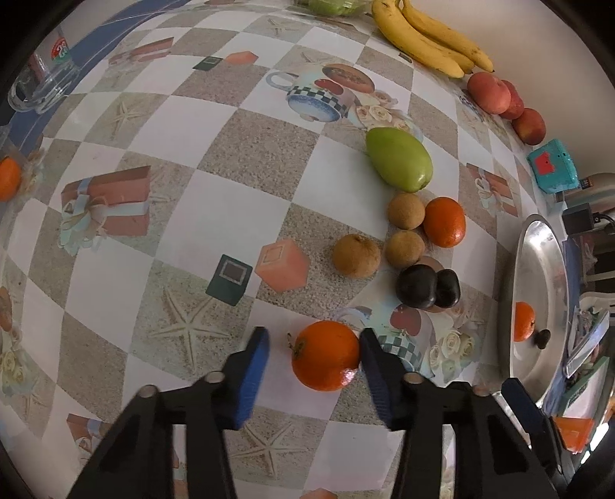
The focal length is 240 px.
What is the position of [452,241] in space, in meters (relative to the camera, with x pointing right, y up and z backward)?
(0.098, 0.020, -0.141)

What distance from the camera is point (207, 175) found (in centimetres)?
12.9

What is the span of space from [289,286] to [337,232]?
45mm

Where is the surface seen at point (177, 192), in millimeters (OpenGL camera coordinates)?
(-83, 48, -123)

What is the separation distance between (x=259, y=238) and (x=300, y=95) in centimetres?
12.6

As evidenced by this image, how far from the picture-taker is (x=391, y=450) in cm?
13.4

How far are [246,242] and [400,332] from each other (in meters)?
0.11

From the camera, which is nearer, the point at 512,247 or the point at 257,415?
the point at 257,415

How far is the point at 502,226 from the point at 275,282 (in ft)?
0.80

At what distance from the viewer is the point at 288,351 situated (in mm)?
128

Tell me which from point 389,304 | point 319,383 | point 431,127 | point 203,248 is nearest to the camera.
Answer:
point 319,383

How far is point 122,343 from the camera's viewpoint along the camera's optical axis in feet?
0.34

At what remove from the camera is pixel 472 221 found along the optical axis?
17.8 cm

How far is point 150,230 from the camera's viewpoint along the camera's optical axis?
0.12 metres

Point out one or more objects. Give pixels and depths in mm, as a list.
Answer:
- green fruit (400, 159): 129 mm
- orange (326, 355): 103 mm
- worktop (238, 154): 135 mm

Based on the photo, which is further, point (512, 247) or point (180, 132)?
point (512, 247)

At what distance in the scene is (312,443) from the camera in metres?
0.12

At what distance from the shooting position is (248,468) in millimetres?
111
